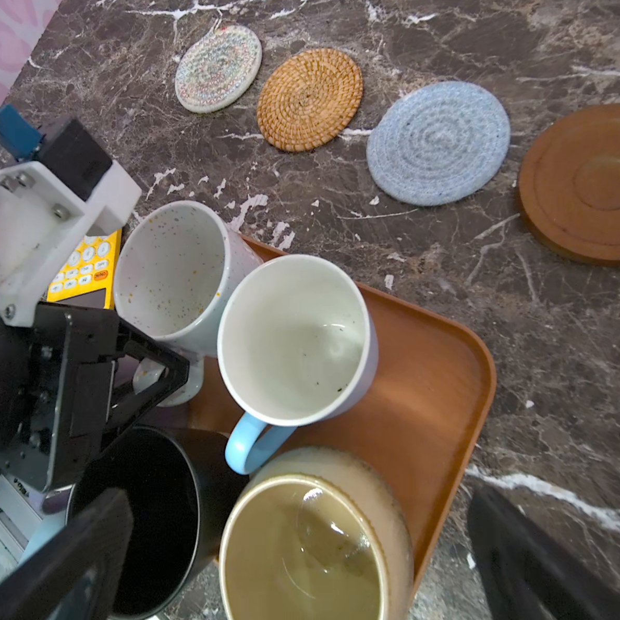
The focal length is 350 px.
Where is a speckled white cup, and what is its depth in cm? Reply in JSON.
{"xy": [186, 260], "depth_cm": 27.8}
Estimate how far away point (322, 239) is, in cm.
30.6
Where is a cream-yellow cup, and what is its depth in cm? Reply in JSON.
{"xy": [315, 551], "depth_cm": 23.5}
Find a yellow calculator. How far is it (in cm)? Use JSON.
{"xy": [82, 284], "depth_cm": 36.1}
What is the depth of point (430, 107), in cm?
29.6
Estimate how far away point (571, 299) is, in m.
0.237
